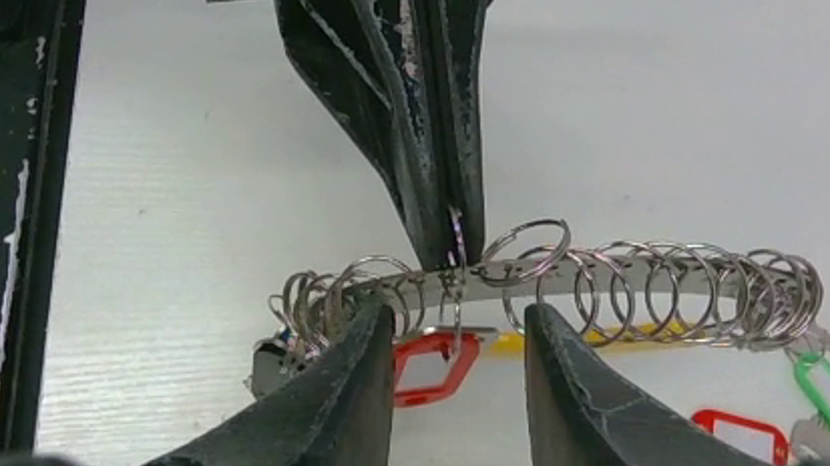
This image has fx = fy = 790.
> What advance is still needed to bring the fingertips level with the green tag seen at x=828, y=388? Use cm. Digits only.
9.5
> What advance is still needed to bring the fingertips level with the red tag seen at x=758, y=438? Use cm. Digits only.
6.9
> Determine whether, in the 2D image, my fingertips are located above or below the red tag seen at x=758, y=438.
above
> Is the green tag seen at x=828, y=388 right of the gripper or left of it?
right
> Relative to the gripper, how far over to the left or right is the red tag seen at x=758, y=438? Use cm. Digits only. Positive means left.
-13.4
